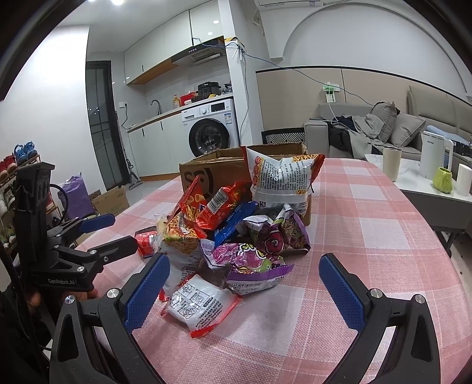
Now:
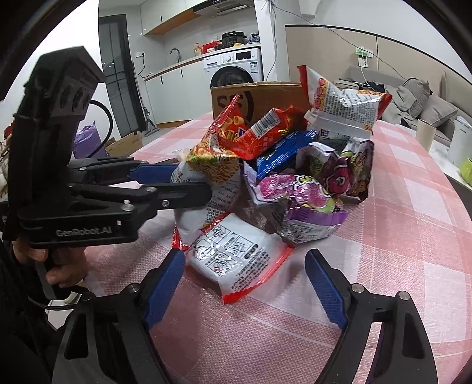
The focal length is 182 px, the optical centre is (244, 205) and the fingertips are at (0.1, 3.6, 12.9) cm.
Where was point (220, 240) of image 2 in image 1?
[187, 294]
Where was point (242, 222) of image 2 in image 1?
[203, 281]
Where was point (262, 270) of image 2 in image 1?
[217, 314]
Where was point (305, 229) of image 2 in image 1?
[243, 285]
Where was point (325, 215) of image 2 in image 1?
[259, 273]
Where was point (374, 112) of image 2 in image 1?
[306, 177]
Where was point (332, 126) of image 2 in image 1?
[268, 198]
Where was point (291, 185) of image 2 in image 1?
[235, 252]
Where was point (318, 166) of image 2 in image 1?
[255, 234]
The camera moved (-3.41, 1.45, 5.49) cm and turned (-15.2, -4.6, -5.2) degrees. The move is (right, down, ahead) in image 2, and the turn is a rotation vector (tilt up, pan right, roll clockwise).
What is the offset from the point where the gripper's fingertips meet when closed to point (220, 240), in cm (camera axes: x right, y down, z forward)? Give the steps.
Match in image 1: (187, 294)
Lens distortion: too large to triangulate
Depth: about 14.6 cm
Right of the camera = (x - centre x) * depth / focal length = (220 - 244) * 14.6 / 182 = -1.9 cm
Down from the camera = (y - centre y) * depth / focal length = (240 - 205) * 14.6 / 182 = 2.8 cm
Offset = (right, down, depth) - fingertips = (-1.9, 2.8, 14.6) - (0.1, 3.6, 12.9) = (-2.0, -0.8, 1.7) cm
Between the fingers? no
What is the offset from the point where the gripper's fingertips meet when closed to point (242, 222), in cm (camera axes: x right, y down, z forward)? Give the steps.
Match in image 1: (203, 281)
Lens distortion: too large to triangulate
Depth: about 15.9 cm
Right of the camera = (x - centre x) * depth / focal length = (242 - 244) * 15.9 / 182 = -0.2 cm
Down from the camera = (y - centre y) * depth / focal length = (222 - 205) * 15.9 / 182 = 1.5 cm
Offset = (right, down, depth) - fingertips = (-0.2, 1.5, 15.9) - (0.1, 3.6, 12.9) = (-0.3, -2.1, 3.0) cm
Between the fingers? no
